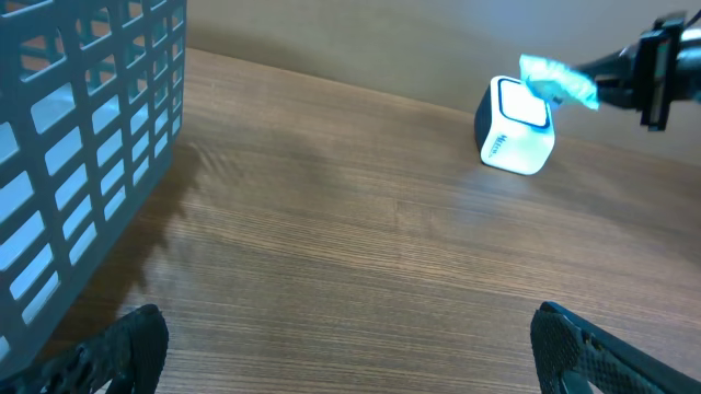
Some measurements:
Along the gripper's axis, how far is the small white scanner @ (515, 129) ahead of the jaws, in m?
0.379
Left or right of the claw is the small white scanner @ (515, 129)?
right
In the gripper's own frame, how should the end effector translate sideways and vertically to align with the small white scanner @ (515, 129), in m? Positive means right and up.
(0.211, -0.050)
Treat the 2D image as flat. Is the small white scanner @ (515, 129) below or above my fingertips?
above
